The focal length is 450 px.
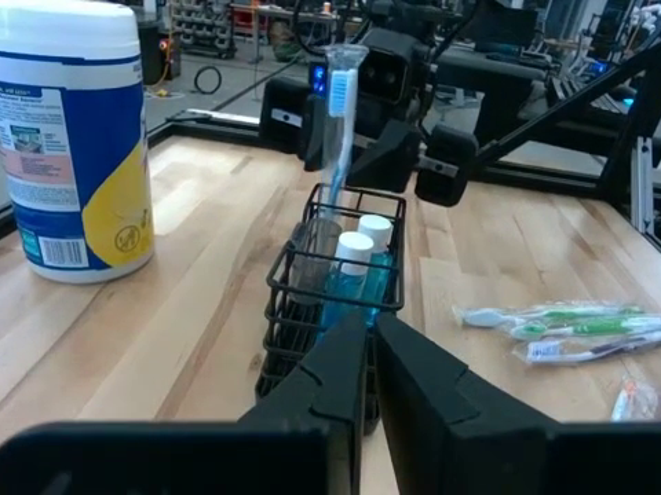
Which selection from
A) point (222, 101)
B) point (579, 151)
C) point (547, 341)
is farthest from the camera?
point (222, 101)

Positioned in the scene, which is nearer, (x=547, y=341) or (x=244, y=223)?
(x=547, y=341)

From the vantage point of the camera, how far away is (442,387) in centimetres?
6.8

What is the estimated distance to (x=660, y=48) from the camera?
61.8 cm

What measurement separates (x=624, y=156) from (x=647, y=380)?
462 mm

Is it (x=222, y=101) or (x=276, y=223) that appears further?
(x=222, y=101)

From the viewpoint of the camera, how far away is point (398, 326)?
0.313 ft

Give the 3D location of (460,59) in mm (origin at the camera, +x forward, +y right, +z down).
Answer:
(1039, 303, -437)

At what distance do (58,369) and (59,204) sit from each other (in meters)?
0.127

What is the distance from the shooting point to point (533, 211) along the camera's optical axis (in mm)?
651

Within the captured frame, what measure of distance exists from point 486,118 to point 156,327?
0.953 metres

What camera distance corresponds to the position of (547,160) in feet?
2.624

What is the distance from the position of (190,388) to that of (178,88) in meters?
4.059

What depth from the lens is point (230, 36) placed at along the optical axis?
170.60 inches

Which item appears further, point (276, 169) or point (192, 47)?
point (192, 47)

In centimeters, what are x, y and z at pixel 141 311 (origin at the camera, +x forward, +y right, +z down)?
(36.2, -15.5, 5.2)

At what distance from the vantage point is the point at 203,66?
14.470ft

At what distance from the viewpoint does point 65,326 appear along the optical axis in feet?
1.098

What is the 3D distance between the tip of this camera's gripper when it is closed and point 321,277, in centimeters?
17.5

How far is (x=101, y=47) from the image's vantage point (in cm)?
30.8

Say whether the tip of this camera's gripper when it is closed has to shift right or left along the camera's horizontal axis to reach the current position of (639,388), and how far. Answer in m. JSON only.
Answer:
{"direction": "right", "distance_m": 0.234}

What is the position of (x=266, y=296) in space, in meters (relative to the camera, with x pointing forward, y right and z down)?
(0.401, -0.058, 0.044)

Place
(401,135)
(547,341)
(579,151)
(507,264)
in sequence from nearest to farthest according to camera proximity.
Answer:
(401,135), (547,341), (507,264), (579,151)

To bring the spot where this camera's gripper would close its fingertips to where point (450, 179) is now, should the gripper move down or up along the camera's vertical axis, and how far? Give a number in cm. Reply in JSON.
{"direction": "up", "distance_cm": 7.7}

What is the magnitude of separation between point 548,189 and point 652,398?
0.458 meters

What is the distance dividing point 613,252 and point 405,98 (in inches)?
15.47

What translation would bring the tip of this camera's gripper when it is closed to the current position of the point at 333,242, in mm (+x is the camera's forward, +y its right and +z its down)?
(191, -7, -23)
